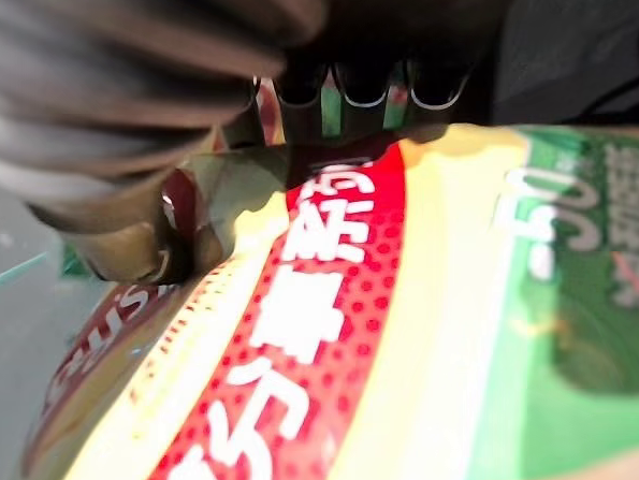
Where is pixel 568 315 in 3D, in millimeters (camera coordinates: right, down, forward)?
(46, 14, 65)

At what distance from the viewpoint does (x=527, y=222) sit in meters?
0.08

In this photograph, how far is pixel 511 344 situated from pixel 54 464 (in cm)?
10.1

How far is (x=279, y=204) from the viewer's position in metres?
0.08

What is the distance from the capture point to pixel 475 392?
0.06 meters

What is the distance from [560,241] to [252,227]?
6.8cm

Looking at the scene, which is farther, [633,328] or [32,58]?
[633,328]

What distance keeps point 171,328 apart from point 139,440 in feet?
0.07

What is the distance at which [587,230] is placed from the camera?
77mm

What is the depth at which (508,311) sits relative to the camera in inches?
2.62

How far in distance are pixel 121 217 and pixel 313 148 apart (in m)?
0.05

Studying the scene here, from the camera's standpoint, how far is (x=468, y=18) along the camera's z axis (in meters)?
0.07

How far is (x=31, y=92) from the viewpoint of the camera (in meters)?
0.04

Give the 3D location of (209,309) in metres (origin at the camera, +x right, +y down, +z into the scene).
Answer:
(-0.025, 0.016, 0.077)

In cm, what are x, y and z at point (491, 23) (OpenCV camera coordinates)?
(3.6, -4.5, 7.4)

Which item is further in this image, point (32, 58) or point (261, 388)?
point (261, 388)

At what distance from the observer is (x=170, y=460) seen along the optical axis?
0.06m

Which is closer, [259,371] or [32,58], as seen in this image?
[32,58]

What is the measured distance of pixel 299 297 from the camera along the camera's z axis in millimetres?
74

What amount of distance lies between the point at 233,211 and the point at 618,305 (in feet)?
0.27
